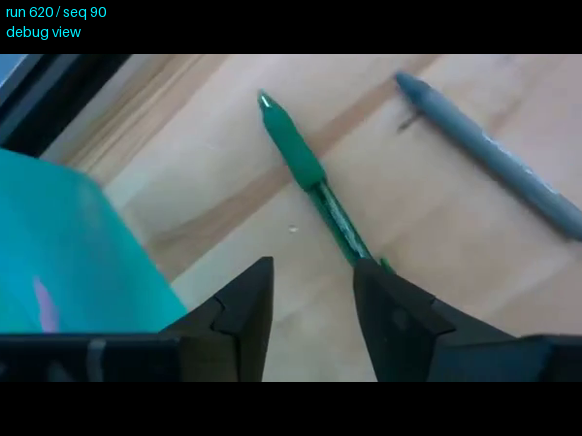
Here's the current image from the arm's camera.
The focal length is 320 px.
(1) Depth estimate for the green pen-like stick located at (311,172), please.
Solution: approx. 5.1 inches
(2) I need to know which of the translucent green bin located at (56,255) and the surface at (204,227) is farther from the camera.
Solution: the surface at (204,227)
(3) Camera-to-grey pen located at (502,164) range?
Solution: approx. 4.5 inches
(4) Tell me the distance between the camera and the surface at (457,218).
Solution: approx. 4.7 inches
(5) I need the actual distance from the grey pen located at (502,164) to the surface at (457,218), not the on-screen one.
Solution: approx. 1.0 inches
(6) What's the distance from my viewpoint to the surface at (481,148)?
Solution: approx. 4.6 inches
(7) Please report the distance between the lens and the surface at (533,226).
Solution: approx. 4.5 inches
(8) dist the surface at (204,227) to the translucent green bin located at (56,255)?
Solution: approx. 2.2 inches
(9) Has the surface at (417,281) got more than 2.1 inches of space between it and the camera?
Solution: yes
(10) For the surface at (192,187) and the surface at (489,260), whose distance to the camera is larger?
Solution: the surface at (192,187)
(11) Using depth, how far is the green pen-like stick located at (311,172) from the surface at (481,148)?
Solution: approx. 2.5 inches
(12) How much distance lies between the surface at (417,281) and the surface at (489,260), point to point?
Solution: approx. 1.1 inches
